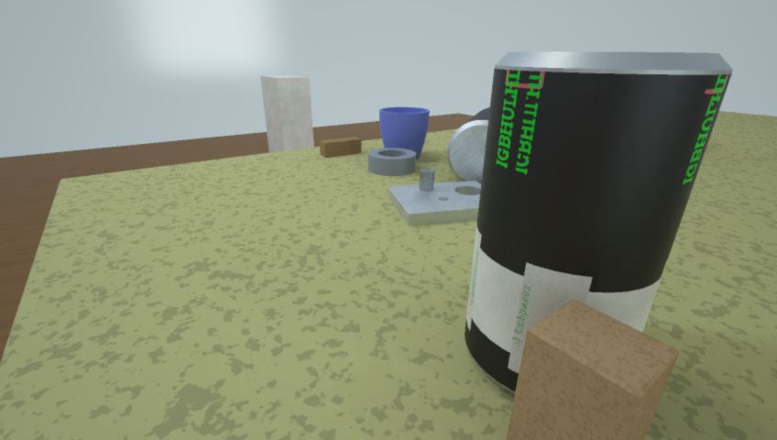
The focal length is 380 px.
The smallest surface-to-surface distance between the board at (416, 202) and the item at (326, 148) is 0.16 m.
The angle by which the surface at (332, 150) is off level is 90°.
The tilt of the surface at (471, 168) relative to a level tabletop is 90°.
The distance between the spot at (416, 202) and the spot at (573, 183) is 0.21 m.
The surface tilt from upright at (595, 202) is 0°.
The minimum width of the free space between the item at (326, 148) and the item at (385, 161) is 0.06 m.
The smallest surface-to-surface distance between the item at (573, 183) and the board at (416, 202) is 0.11 m.
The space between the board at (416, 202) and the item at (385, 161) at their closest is 0.06 m.
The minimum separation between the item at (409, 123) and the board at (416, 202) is 0.12 m.
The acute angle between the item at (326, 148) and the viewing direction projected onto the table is 57°.
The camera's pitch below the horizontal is 23°.
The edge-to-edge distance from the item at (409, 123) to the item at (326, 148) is 0.03 m.
